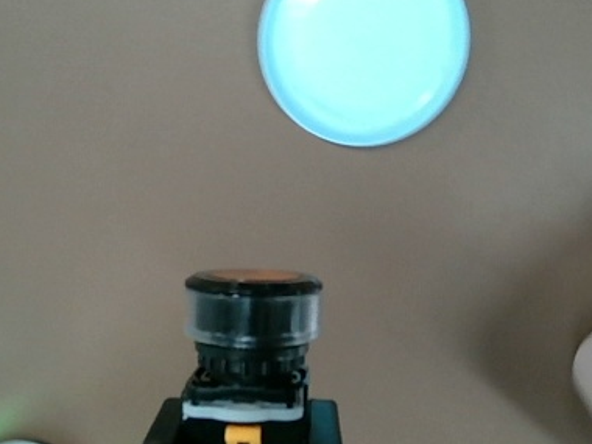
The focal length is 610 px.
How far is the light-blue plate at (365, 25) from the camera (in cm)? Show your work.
Actual size ≈ 19.0 cm
Edges: (259, 39), (469, 39)
Size in the image = 469 - 259 = 210 px
Depth = focal length * actual size / size in the image = 610 * 19.0 / 210 = 55.2 cm
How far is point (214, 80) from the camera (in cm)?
58.2
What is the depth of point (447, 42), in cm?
54.6
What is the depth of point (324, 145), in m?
0.59
